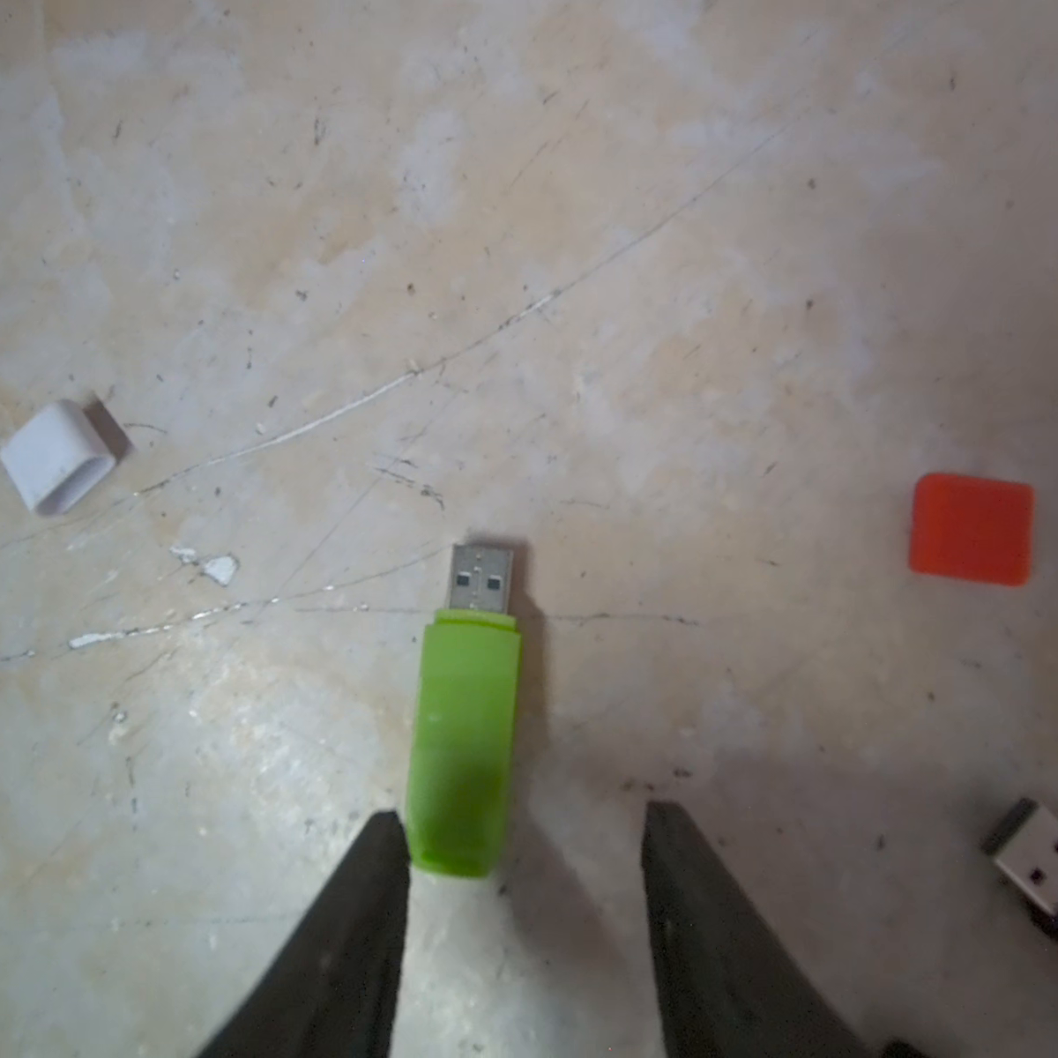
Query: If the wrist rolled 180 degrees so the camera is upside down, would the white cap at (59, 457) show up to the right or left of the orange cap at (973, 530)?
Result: Right
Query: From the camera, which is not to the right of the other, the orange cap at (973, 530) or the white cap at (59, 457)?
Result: The white cap
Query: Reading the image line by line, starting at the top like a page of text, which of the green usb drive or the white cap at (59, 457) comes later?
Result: The green usb drive
